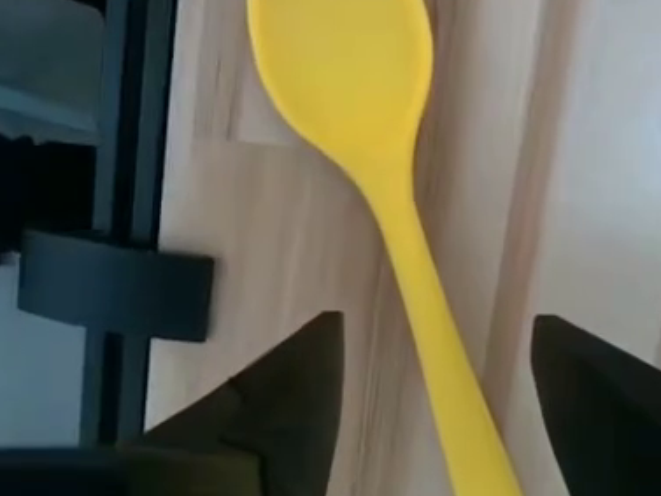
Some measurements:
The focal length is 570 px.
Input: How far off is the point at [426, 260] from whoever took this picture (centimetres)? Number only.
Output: 14.2
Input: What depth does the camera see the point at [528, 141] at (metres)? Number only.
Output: 0.143
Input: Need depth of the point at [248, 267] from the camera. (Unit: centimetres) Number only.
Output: 16.5
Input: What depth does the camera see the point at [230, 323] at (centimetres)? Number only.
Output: 16.8
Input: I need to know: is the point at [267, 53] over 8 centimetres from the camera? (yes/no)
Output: Yes
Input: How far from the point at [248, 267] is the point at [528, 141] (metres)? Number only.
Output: 0.084
